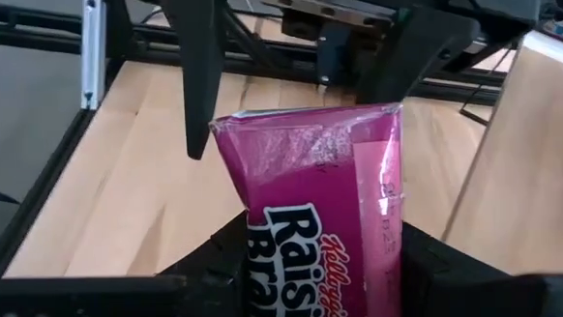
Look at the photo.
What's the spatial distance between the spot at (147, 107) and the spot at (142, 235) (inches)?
7.5 inches
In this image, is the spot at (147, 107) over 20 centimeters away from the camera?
yes
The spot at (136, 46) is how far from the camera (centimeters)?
47.8 centimeters
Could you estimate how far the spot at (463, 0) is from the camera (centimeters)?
12.0 centimeters
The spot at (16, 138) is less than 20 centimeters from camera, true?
no
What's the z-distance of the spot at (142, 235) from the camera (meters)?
0.329 meters
